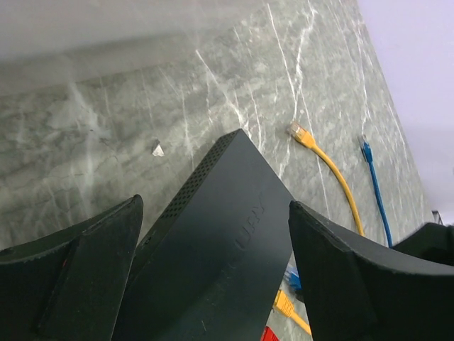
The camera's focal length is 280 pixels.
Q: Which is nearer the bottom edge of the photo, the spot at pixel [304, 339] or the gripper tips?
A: The spot at pixel [304, 339] is closer to the bottom edge than the gripper tips.
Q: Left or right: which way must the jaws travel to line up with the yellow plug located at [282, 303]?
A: The answer is right.
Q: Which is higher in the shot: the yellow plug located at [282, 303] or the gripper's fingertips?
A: The gripper's fingertips are higher in the shot.
